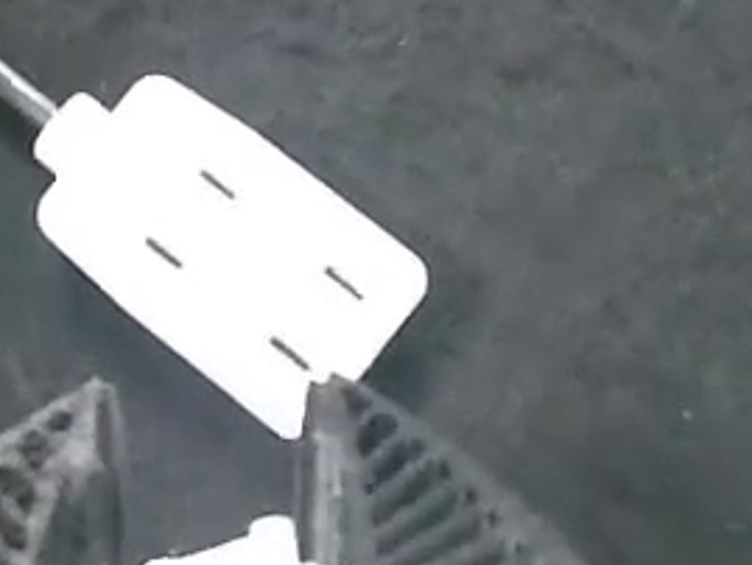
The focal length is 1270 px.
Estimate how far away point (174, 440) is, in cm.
18.3
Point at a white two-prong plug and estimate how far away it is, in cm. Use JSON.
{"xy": [183, 213], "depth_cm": 17.1}
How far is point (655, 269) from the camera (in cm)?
18.8
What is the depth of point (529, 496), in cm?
18.3
